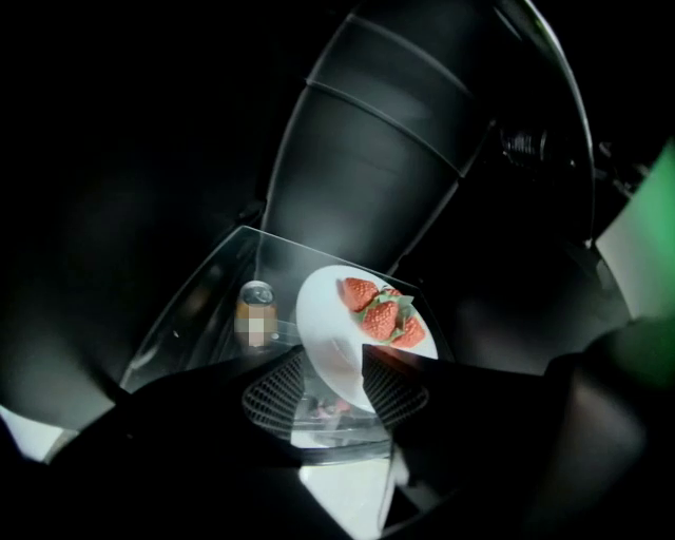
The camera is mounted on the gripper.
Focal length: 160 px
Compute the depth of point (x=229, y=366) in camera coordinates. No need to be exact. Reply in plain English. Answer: I'd say 60 mm.
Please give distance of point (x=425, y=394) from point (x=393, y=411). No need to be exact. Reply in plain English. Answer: 31 mm
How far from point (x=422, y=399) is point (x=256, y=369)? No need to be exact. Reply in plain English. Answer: Roughly 71 mm.
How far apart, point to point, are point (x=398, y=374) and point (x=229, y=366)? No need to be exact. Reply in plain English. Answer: My estimate is 79 mm.
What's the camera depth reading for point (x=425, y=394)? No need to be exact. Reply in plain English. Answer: That's 44 mm.
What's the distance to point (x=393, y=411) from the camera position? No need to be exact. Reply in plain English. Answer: Depth: 61 mm.
